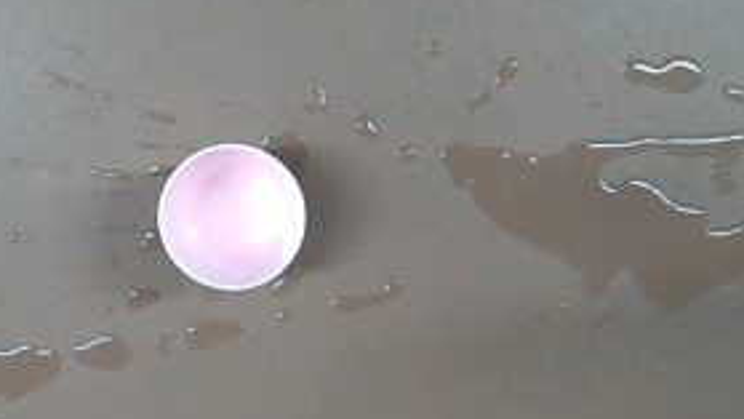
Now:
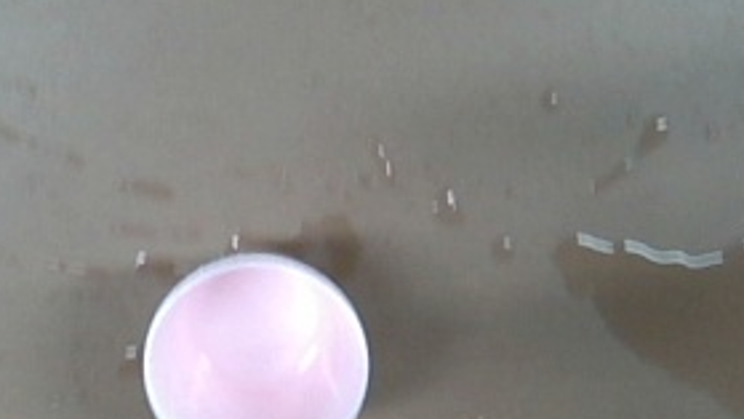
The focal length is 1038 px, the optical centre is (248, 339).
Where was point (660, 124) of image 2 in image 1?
[512, 63]
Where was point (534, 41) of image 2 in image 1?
[421, 8]
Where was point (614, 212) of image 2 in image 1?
[484, 126]
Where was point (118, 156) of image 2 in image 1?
[138, 94]
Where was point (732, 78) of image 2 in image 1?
[559, 31]
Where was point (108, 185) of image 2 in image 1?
[131, 115]
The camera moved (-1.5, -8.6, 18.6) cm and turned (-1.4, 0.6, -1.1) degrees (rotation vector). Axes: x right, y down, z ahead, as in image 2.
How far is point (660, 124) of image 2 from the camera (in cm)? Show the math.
Match in image 1: (512, 63)
Lens distortion: small
Corrected for the turn = (512, 63) rotated by (1.4, -0.6, 1.1) degrees = (508, 41)
Parallax in x = 508 - 660 = -152 px
Pixels from centre = 508 - 248 = 260 px
Depth = (focal length * move right - pixels from centre * move ahead) / parallax = (1038 * (-1.5) - 260 * 18.6) / (-152) = (-1557 - 4836) / (-152) = -6393 / (-152) = 42.1 cm
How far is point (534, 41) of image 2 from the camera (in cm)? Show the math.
Match in image 1: (421, 8)
Lens distortion: small
Corrected for the turn = (421, 8) rotated by (1.4, -0.6, 1.1) degrees = (418, -16)
Parallax in x = 418 - 534 = -116 px
Pixels from centre = 418 - 248 = 170 px
Depth = (focal length * move right - pixels from centre * move ahead) / parallax = (1038 * (-1.5) - 170 * 18.6) / (-116) = (-1557 - 3162) / (-116) = -4719 / (-116) = 40.7 cm
